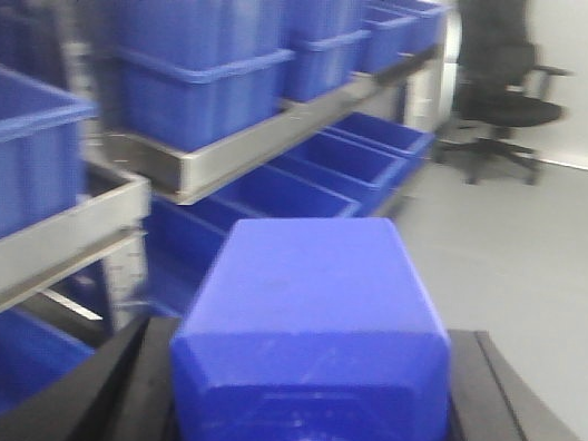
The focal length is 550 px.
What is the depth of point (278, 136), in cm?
128.7
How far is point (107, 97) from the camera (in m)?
0.980
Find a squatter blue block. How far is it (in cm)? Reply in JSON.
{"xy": [312, 345], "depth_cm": 8.4}
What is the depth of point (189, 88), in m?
0.958
